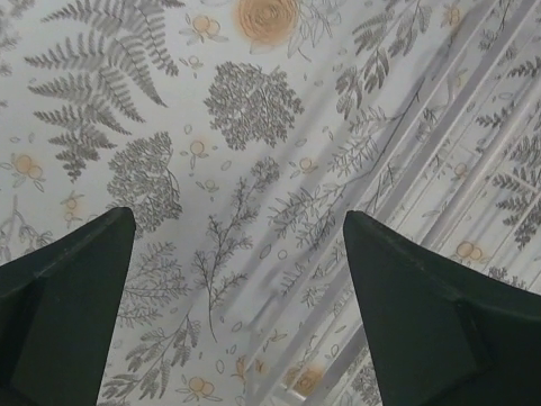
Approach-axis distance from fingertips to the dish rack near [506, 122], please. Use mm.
119 millimeters
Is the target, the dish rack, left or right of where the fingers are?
right
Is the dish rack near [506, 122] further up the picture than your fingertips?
yes
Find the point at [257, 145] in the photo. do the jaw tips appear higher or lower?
lower
